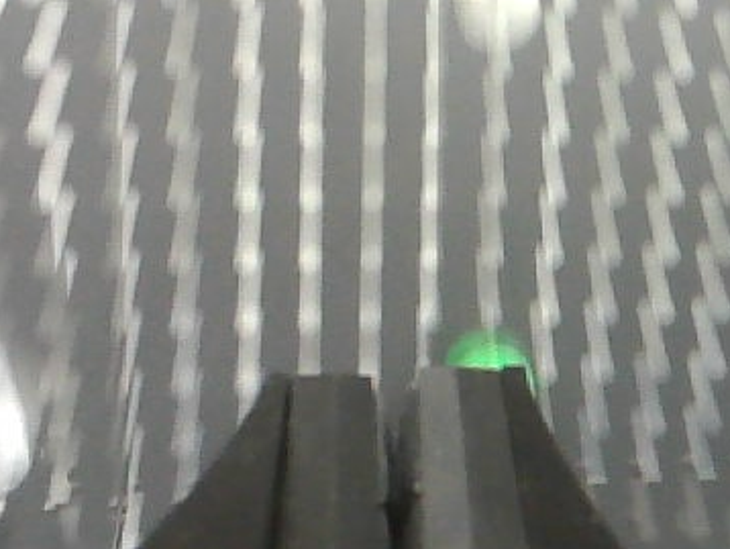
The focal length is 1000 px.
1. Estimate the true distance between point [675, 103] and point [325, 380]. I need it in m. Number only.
0.171
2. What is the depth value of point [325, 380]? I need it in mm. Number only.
109
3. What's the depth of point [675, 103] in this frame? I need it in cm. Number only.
24.8
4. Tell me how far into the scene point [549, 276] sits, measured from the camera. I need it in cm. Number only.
25.6
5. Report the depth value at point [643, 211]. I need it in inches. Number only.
10.1
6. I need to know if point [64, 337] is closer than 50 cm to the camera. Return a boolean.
True
